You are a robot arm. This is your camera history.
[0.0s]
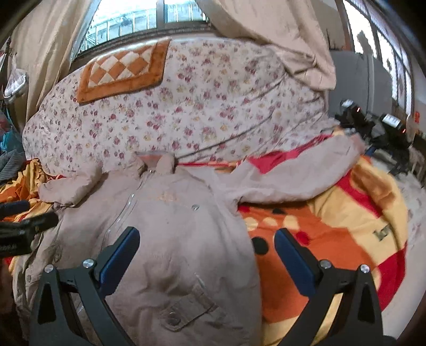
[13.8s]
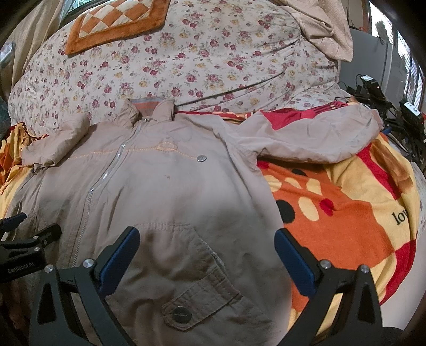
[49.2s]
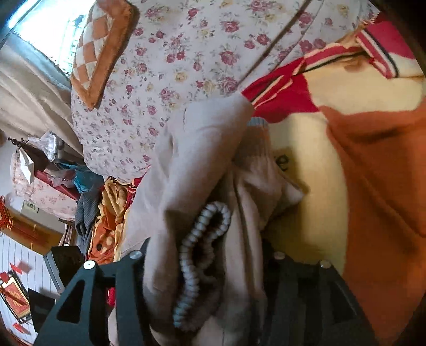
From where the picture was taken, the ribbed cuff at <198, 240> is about 84 mm away.
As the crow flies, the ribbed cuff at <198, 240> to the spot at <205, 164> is 41 mm.
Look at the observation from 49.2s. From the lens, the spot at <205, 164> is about 85 mm away.
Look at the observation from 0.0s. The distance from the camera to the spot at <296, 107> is 541 mm.
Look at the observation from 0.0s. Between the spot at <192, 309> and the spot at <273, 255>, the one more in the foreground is the spot at <192, 309>.
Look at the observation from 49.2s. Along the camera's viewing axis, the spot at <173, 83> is 282 mm out.
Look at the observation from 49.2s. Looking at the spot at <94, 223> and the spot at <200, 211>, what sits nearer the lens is the spot at <200, 211>.
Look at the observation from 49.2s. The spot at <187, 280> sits 71 mm from the camera.
